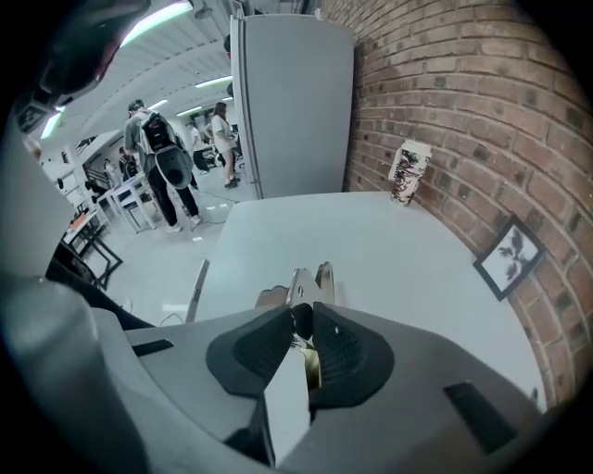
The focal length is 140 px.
**Give the depth of the patterned paper cup at pixel (409, 170) relative to the camera.
A) 306 mm B) 139 mm**
A

**In three-dimensional space, how far apart are point (219, 182) and the patterned paper cup at pixel (409, 170)?
A) 4611 mm B) 3227 mm**
B

**Let me know the depth of point (219, 182).
A) 2598 mm B) 1288 mm**
A

